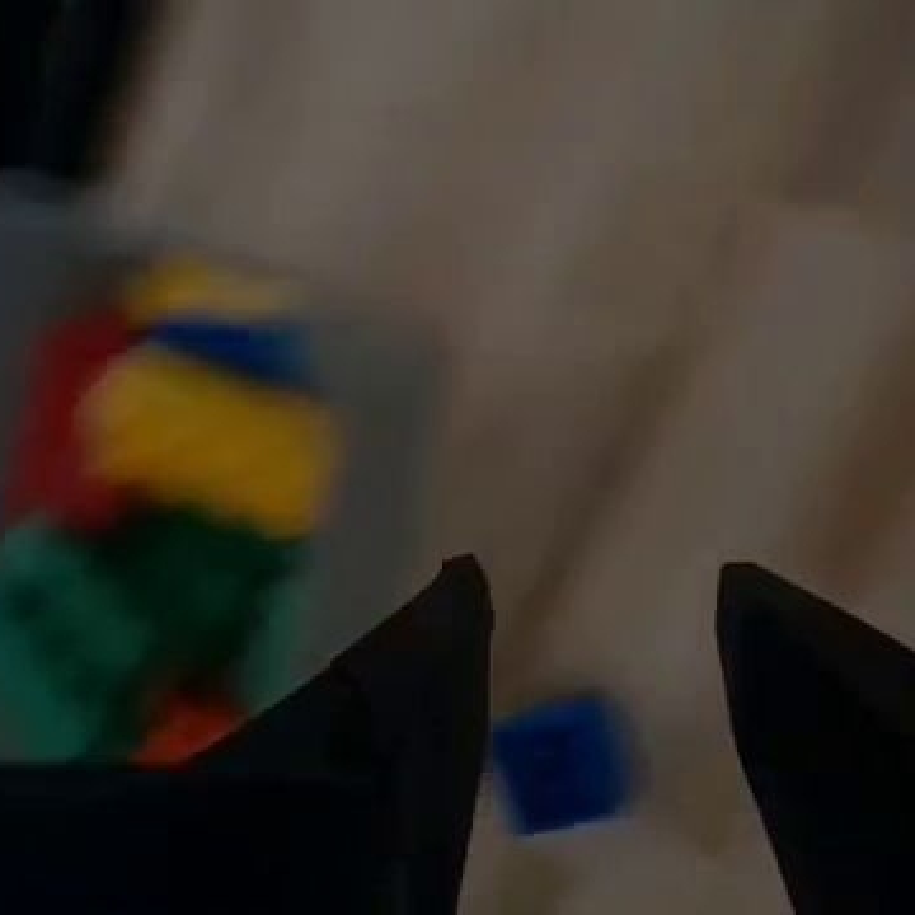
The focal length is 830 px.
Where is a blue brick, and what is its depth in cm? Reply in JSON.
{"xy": [560, 758], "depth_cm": 23.1}
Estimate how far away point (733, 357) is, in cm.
22.9
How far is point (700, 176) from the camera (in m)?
0.23
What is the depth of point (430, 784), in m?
0.07
